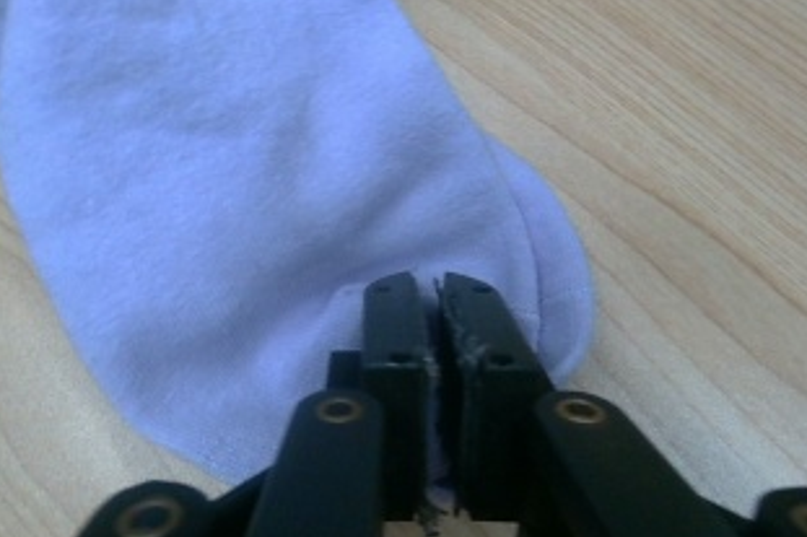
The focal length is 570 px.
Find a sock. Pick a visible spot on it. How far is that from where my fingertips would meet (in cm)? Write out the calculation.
Where the fingertips would meet: at (414, 330), depth: about 11.2 cm
Sock: at (250, 162), depth: about 10.8 cm
Ahead = object depth - fingertip depth = 10.8 - 11.2 = -0.4 cm
Right of the fingertips: about -3.2 cm
Down from the fingertips: about -3.3 cm
Total distance = sqrt(ahead^2 + right^2 + down^2) = sqrt((-0.4)^2 + (-3.2)^2 + (-3.3)^2) = 4.6 cm
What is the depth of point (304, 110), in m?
0.114
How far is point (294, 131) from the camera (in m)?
0.112
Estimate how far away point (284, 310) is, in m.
0.099
